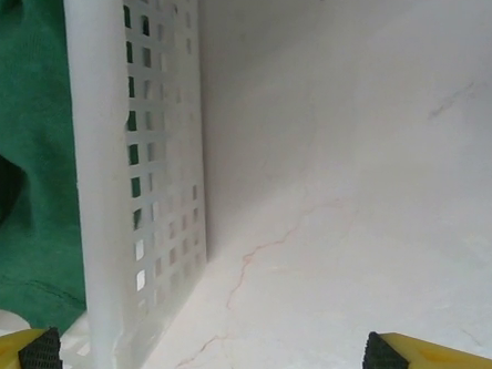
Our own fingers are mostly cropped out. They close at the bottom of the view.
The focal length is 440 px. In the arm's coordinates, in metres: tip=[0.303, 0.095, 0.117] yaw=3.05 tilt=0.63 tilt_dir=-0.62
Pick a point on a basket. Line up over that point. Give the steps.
Basket: pixel (93, 152)
Going straight down, the gripper lands at: (349, 241)
Error right in the picture ~ -0.035 m
Error up in the picture ~ 0.041 m
Picture right, in the arm's axes = (cos(yaw), sin(yaw)) = (cos(3.05), sin(3.05)) = (-0.996, 0.091)
Picture up, in the arm's axes = (-sin(yaw), cos(yaw)) = (-0.091, -0.996)
Move = error right * picture right + error up * picture up = -0.035 * (-0.996, 0.091) + 0.041 * (-0.091, -0.996) = (0.031, -0.044) m
New position = tip + move = (0.303, 0.095) + (0.031, -0.044) = (0.334, 0.051) m
Distance to move = sqrt(0.031**2 + (-0.044)**2) = 0.054 m
Already lined up (within 0.02 m)? 0.054 >= 0.02, so no
